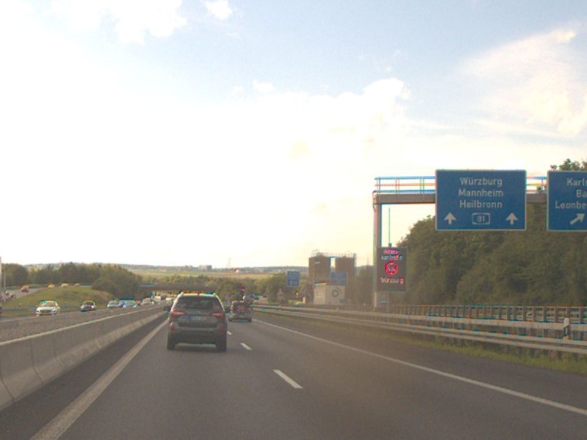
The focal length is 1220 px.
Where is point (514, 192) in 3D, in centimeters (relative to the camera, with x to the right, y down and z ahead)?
(1334, -158, 7495)

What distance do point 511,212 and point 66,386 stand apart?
56.7 m

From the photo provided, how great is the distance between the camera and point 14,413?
15855mm

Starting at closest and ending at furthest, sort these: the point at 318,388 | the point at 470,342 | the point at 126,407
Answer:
the point at 126,407 < the point at 318,388 < the point at 470,342

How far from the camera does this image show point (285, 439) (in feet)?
44.5

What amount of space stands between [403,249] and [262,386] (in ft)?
159

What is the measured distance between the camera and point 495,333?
4045 centimetres

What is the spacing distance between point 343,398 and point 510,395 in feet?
10.3

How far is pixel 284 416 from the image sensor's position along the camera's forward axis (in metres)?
16.4

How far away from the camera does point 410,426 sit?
15.3 meters

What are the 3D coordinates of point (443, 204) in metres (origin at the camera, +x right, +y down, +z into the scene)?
(9.06, -0.84, 74.53)

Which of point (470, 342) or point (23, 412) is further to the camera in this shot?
point (470, 342)

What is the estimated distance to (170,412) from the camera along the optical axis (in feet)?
54.3

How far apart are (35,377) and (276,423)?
19.2 feet

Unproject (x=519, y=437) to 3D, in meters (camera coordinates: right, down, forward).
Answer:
(2.60, 2.39, 14.12)

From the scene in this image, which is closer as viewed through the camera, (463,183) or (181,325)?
(181,325)

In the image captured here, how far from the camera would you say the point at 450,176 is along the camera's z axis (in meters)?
74.7

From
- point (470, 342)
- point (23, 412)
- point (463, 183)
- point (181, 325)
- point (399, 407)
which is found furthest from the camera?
point (463, 183)

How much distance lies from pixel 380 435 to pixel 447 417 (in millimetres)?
2682

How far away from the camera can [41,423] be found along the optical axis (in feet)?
48.0

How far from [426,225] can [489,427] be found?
195 feet

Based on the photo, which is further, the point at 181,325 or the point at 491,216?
the point at 491,216

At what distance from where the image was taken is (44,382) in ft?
67.2
